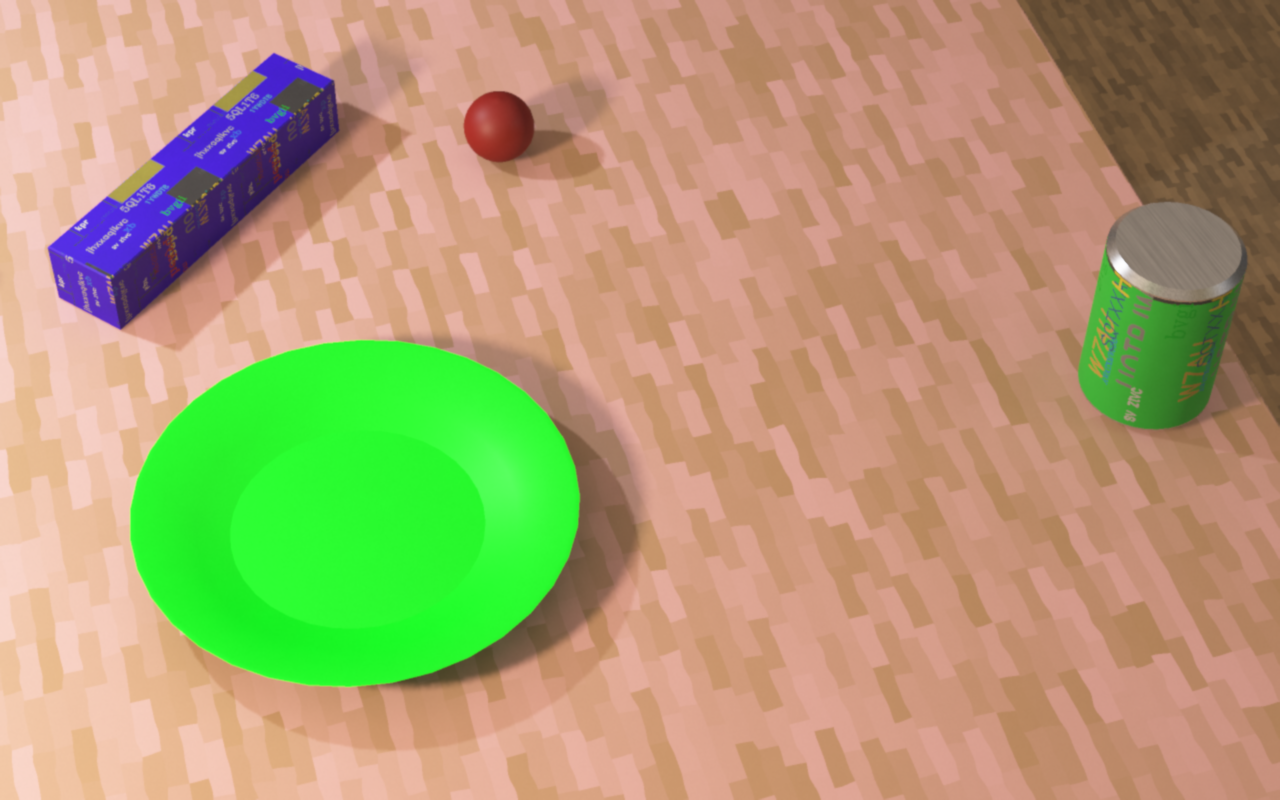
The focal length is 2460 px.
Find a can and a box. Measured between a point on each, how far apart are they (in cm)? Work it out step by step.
Can: pixel (1161, 315), depth ≈ 128.4 cm
Box: pixel (194, 191), depth ≈ 140.8 cm
Offset in the image plane ≈ 53.3 cm
Depth offset = 140.8 - 128.4 = 12.4 cm
Total distance = √(offset in the image plane² + depth offset²) = √(53.3² + 12.4²) = 54.7 cm
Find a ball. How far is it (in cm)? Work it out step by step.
Position in the image: (499, 126)
Edges: (499, 91), (499, 161)
Size in pixels = 161 - 91 = 70 px
Actual size ≈ 4.2 cm
Depth = focal length × actual size / size in pixels = 2460 × 4.2 / 70 = 147.6 cm
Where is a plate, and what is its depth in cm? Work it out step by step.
Position in the image: (354, 513)
Edges: (130, 513), (578, 513)
Size in pixels = 578 - 130 = 448 px
Actual size ≈ 23.2 cm
Depth = focal length × actual size / size in pixels = 2460 × 23.2 / 448 = 127.4 cm
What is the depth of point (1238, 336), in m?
2.606
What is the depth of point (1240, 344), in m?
2.598
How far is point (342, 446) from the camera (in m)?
1.332
